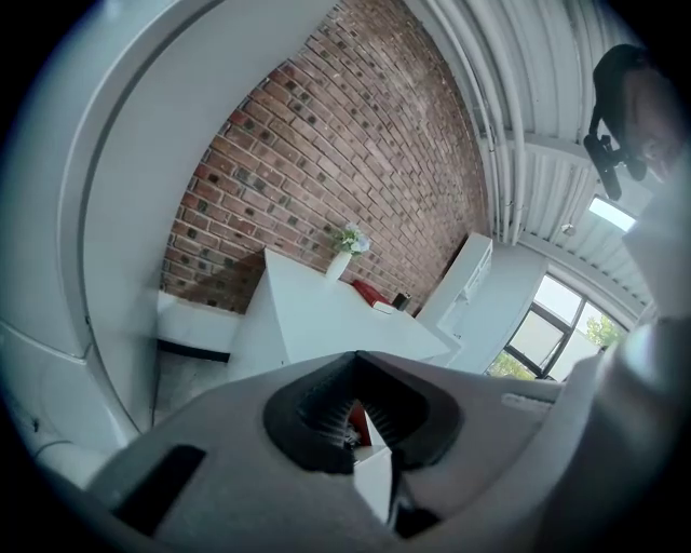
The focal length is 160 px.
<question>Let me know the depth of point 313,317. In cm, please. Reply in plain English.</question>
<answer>The depth of point 313,317 is 45 cm.</answer>
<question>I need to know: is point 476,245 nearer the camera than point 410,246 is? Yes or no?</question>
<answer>no</answer>
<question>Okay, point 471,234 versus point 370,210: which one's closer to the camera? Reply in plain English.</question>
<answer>Of the two, point 471,234 and point 370,210, the one nearest the camera is point 370,210.</answer>
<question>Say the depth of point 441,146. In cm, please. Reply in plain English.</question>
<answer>The camera sees point 441,146 at a depth of 91 cm.</answer>
